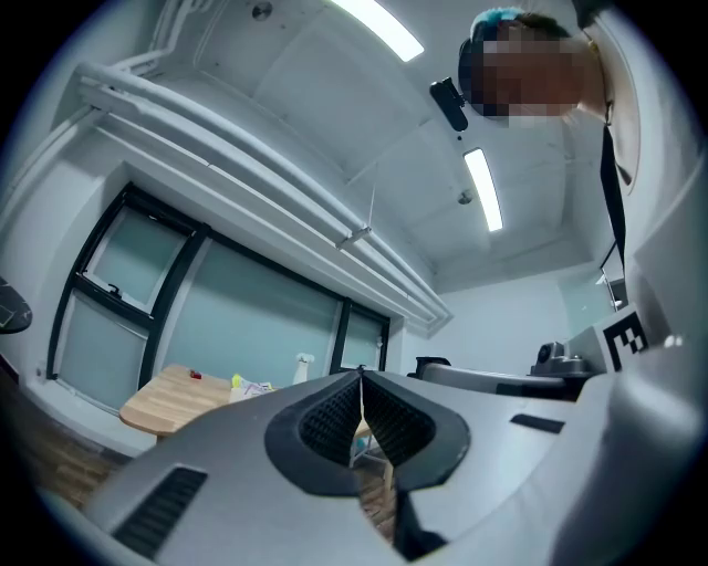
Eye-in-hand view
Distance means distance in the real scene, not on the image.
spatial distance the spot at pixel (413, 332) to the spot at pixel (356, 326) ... 3.5 ft
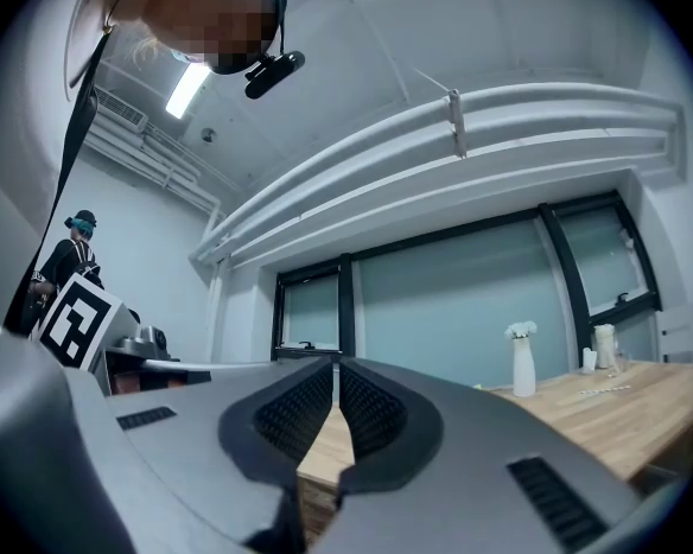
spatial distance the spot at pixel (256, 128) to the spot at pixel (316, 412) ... 8.5 ft
